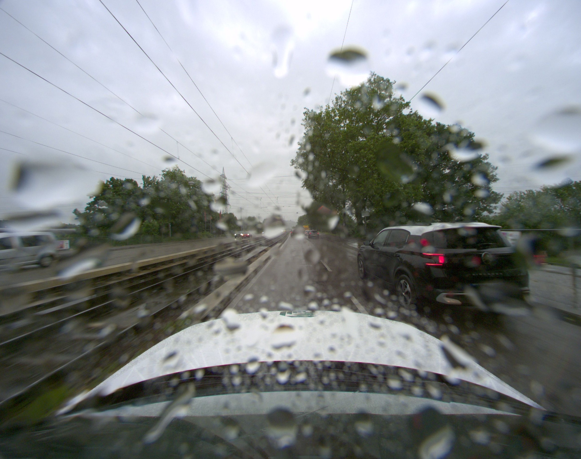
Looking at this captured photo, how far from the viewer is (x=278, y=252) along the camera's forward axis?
14.6 meters

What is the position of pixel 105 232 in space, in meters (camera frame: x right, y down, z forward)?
(-29.58, 0.60, 34.09)

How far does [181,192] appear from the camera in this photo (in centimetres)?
4266

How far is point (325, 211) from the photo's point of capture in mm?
52475

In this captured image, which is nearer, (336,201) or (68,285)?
(68,285)

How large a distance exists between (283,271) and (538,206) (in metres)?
55.6

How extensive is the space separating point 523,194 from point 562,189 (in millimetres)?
8137

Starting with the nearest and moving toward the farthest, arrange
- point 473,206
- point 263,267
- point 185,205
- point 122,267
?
1. point 263,267
2. point 122,267
3. point 473,206
4. point 185,205

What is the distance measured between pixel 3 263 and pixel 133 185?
32197mm

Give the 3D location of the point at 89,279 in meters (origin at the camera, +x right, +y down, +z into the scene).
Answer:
(-7.06, 1.73, 7.48)

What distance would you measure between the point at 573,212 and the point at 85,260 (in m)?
70.9

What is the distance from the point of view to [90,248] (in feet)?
75.2

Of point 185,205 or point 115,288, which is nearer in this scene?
point 115,288

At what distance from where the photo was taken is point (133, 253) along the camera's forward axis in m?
17.5

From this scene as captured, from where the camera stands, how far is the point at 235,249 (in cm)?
1978

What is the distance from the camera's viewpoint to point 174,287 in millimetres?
6767

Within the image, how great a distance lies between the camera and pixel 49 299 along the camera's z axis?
5.84 metres

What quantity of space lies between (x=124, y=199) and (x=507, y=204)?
69535 millimetres

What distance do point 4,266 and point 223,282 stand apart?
34.6 ft

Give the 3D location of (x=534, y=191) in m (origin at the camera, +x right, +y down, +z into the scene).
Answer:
(51.18, -7.78, 46.45)

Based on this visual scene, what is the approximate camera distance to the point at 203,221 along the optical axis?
6443cm

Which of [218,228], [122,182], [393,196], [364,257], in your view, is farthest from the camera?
[218,228]

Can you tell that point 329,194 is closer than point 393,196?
No
